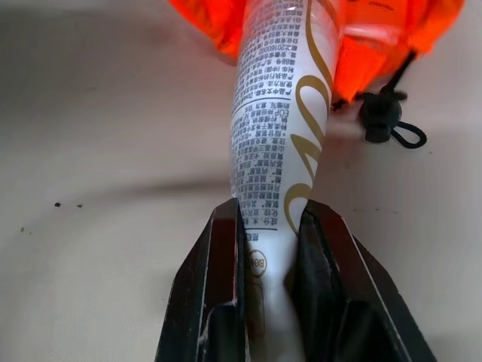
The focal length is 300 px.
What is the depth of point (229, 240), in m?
0.069
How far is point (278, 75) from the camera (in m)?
0.084
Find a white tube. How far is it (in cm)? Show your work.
Location: (287, 62)
Endpoints: (232, 174), (312, 182)
Apparent size = sqrt((312 - 232)**2 + (182 - 174)**2) = 80 px
Actual size ~ 2.2 cm
Distance from the camera = focal length * actual size / apparent size = 300 * 2.2 / 80 = 8.2 cm
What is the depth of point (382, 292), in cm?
5.9
